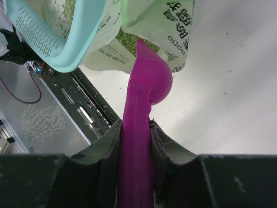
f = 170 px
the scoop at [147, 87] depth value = 161 millimetres
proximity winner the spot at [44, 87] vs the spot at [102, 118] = The spot at [102, 118]
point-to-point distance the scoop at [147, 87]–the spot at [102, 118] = 420 millimetres
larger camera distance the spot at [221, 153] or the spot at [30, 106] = The spot at [30, 106]
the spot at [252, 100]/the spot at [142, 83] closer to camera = The spot at [142, 83]
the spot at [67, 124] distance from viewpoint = 629 millimetres
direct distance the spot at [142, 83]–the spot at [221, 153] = 360 millimetres
